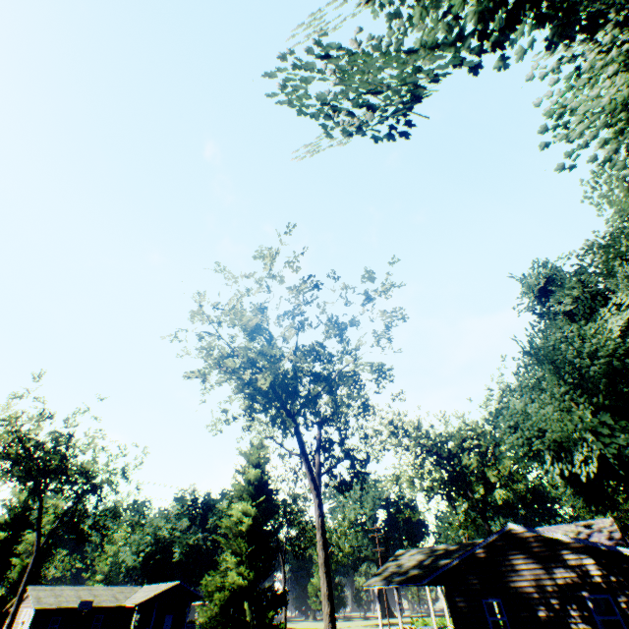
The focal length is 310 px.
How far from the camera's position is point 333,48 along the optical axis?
5.66m

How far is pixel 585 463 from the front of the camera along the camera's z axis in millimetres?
22109

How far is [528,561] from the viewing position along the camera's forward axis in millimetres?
17172

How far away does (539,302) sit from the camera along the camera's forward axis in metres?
26.5

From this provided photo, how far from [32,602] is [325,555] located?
4578 cm

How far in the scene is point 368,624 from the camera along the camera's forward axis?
66.6 m

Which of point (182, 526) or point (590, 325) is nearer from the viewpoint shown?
point (590, 325)

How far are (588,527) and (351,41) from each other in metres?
65.6

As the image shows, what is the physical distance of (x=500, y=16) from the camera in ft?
27.9

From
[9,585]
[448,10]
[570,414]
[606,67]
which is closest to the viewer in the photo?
[448,10]

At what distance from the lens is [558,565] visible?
16.3 m

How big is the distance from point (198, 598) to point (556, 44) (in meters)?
65.8

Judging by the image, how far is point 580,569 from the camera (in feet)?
51.8

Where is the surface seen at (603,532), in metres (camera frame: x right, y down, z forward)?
(40.12, 30.18, 43.59)

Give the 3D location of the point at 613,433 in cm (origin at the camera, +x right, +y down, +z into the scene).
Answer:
(1891, 755, 1988)

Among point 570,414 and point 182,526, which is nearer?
point 570,414

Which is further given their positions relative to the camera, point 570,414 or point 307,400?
point 570,414

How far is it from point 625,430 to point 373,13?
26.8 m

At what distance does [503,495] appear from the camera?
33031 millimetres

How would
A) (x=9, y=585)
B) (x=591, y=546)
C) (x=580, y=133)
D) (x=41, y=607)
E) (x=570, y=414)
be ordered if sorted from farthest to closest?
(x=9, y=585) → (x=41, y=607) → (x=570, y=414) → (x=591, y=546) → (x=580, y=133)

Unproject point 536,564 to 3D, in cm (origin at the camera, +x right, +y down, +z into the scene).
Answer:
(1192, 1346, 1692)

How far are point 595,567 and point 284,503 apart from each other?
144 ft

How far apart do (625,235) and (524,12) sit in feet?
60.3
